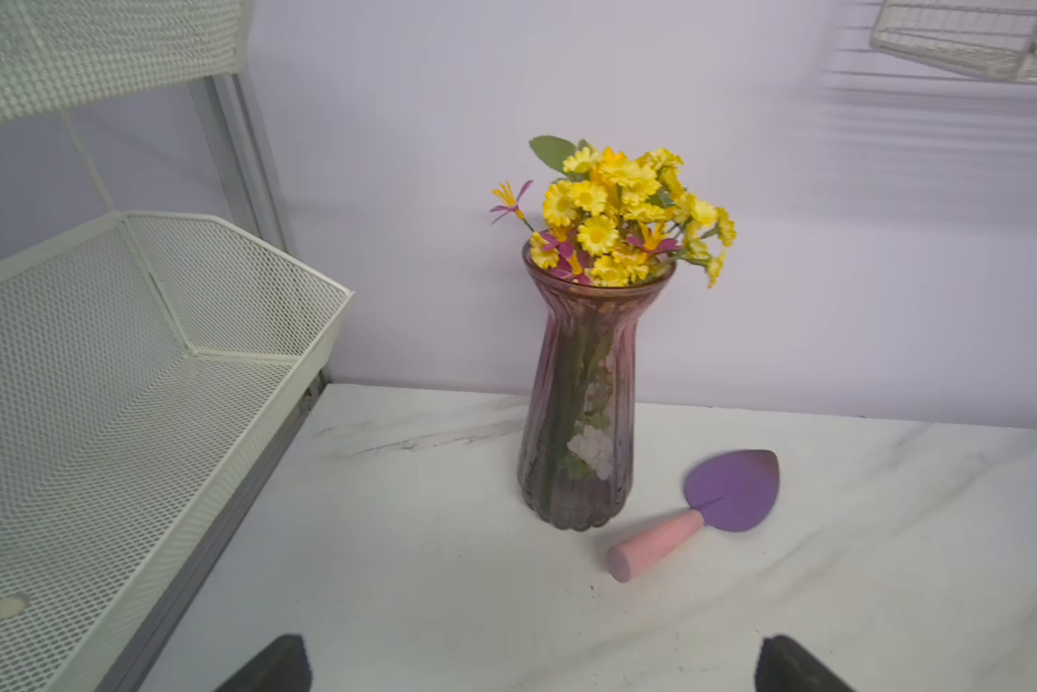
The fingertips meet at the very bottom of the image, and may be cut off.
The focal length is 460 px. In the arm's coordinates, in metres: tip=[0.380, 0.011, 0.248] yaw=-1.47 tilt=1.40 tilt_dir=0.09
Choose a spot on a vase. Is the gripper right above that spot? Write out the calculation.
Vase: pixel (579, 425)
Where the gripper would land: below the picture
Gap right in the picture ~ 0.033 m
Gap up in the picture ~ 0.225 m
Picture right, in the arm's axes = (cos(yaw), sin(yaw)) = (cos(-1.47), sin(-1.47)) = (0.101, -0.995)
Picture up, in the arm's axes = (-sin(yaw), cos(yaw)) = (0.995, 0.101)
Move = gap right * picture right + gap up * picture up = 0.033 * (0.101, -0.995) + 0.225 * (0.995, 0.101) = (0.227, -0.010) m
Target = tip + move = (0.380, 0.011) + (0.227, -0.010) = (0.607, 0.001) m
Length of the move = sqrt(0.227**2 + (-0.010)**2) = 0.227 m
Lined up (within 0.02 m)? 0.227 >= 0.02, so no
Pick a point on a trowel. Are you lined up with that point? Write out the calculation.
Trowel: pixel (708, 507)
Where the gripper would land: below the picture
Gap right in the picture ~ 0.157 m
Gap up in the picture ~ 0.233 m
Picture right, in the arm's axes = (cos(yaw), sin(yaw)) = (cos(-1.47), sin(-1.47)) = (0.101, -0.995)
Picture up, in the arm's axes = (-sin(yaw), cos(yaw)) = (0.995, 0.101)
Move = gap right * picture right + gap up * picture up = 0.157 * (0.101, -0.995) + 0.233 * (0.995, 0.101) = (0.248, -0.133) m
Target = tip + move = (0.380, 0.011) + (0.248, -0.133) = (0.628, -0.122) m
Length of the move = sqrt(0.248**2 + (-0.133)**2) = 0.281 m
Lined up (within 0.02 m)? 0.281 >= 0.02, so no
